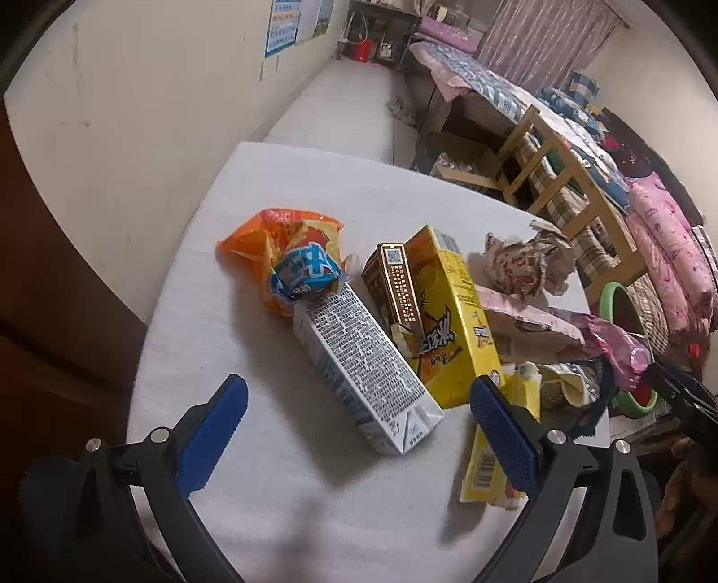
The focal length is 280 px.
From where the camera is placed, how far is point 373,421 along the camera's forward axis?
0.146 m

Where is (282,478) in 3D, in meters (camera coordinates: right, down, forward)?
(-0.053, 0.121, 0.157)

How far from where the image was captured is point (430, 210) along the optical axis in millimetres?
313

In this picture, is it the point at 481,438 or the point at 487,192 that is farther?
the point at 487,192

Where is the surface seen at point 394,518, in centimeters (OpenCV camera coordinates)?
(2.6, 16.0, 15.8)

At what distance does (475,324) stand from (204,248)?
0.232 meters

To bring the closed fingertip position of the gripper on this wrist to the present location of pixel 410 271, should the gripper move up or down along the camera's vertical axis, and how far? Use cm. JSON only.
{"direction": "up", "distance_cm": 5.7}

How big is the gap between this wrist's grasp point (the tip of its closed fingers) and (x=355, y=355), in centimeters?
2.7

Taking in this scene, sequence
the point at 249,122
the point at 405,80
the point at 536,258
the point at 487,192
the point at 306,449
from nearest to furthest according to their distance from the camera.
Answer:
the point at 306,449, the point at 536,258, the point at 249,122, the point at 487,192, the point at 405,80

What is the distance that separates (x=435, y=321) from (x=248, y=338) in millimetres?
138

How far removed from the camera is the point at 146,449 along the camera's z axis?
53 mm

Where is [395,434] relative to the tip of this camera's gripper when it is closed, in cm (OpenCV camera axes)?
(2.0, 3.8, 0.9)

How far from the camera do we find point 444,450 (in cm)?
19.2

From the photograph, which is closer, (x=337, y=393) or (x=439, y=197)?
(x=337, y=393)

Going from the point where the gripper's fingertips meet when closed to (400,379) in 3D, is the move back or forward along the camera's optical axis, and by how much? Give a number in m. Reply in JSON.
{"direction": "forward", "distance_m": 0.025}

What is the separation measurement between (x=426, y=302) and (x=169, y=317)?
0.203m

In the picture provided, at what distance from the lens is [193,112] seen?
46.1 cm

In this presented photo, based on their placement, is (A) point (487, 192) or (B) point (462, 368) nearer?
(B) point (462, 368)

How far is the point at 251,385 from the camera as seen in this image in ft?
0.596

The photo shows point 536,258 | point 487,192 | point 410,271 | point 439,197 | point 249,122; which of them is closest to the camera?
point 410,271

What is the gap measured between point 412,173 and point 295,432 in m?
0.334

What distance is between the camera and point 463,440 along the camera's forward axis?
0.199m

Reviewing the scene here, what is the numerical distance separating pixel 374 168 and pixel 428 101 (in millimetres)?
1188

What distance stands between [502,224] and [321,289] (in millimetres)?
305

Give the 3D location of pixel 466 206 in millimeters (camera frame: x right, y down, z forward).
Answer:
(144, -129, 337)

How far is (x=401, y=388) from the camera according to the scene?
153 mm

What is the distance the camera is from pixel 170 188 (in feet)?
1.662
